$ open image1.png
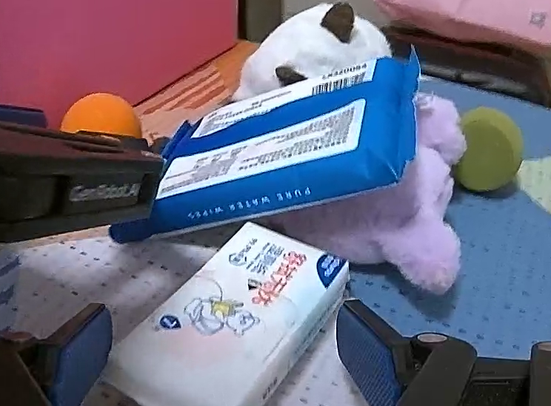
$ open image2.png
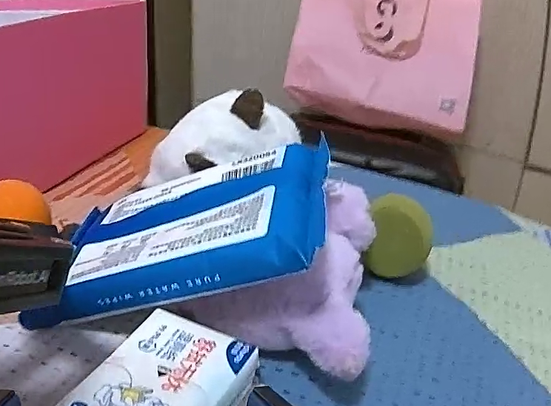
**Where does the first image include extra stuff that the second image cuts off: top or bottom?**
Bottom.

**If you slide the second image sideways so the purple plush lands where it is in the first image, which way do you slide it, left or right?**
Right.

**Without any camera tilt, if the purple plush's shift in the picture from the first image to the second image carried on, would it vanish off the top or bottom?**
Bottom.

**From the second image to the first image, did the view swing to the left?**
Yes.

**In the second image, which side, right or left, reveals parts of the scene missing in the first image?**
Right.

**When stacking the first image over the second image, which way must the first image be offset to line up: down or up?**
Down.

